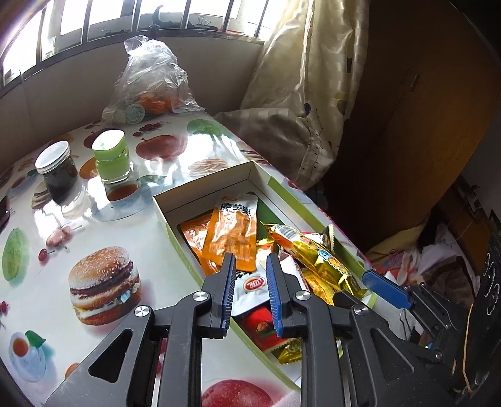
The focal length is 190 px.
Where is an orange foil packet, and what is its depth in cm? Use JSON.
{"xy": [234, 222], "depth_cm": 21.6}
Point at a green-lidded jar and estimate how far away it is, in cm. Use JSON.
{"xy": [110, 149], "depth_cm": 19.3}
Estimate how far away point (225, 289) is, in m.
0.083
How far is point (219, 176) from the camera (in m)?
0.241
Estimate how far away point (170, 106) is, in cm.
37.2
